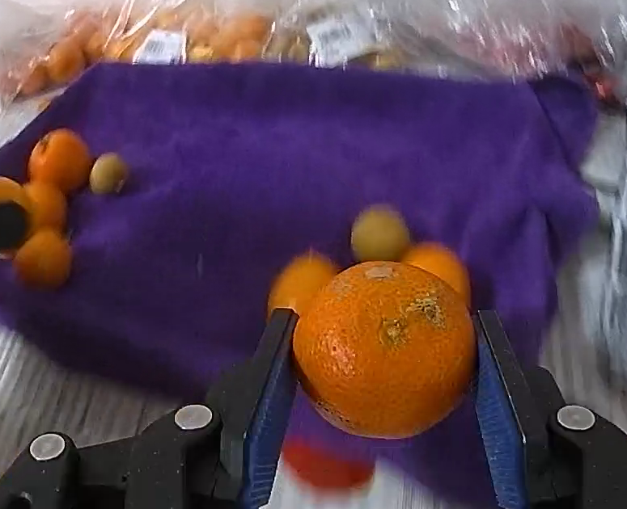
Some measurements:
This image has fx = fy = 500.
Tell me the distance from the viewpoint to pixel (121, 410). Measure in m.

0.202 m.

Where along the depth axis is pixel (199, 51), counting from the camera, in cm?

35.6 cm.

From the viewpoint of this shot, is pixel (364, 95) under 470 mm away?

Yep.

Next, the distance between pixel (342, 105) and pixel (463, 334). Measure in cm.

22.7 cm.

